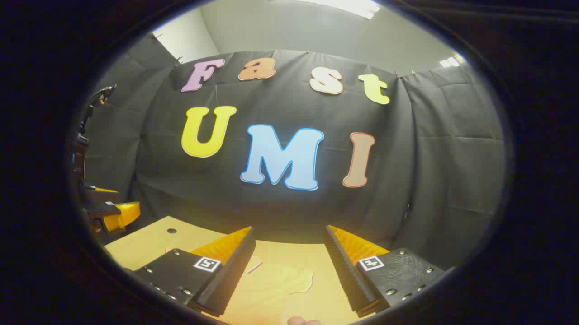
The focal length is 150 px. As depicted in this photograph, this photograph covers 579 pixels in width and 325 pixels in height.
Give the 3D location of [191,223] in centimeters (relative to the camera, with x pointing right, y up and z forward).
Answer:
(-56.2, -37.0, 61.8)

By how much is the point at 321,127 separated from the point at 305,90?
0.319m

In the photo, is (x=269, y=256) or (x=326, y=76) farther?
(x=326, y=76)

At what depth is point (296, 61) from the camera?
0.878m

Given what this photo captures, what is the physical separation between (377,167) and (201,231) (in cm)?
104.7

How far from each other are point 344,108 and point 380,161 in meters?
0.418

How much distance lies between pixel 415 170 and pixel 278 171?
879mm

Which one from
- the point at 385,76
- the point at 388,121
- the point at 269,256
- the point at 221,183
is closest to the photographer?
the point at 269,256

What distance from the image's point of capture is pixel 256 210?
2.165ft

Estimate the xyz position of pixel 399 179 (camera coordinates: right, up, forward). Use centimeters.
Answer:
(66.8, -9.2, 70.2)

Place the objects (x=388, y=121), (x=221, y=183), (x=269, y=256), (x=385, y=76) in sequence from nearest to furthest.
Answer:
(x=269, y=256)
(x=221, y=183)
(x=388, y=121)
(x=385, y=76)

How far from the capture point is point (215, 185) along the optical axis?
65.5 cm

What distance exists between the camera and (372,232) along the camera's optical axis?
26.17 inches

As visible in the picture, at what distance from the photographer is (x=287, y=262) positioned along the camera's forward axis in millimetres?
505

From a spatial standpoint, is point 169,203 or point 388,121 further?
point 388,121

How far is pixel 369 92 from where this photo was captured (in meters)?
0.831

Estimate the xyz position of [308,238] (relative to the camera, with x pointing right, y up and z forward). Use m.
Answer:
(0.099, -0.441, 0.691)

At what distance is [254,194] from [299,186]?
21.3 cm

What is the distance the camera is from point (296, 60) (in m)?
0.881

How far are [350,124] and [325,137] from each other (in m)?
0.198

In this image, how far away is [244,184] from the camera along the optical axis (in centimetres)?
66.1

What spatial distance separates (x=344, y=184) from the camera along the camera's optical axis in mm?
695
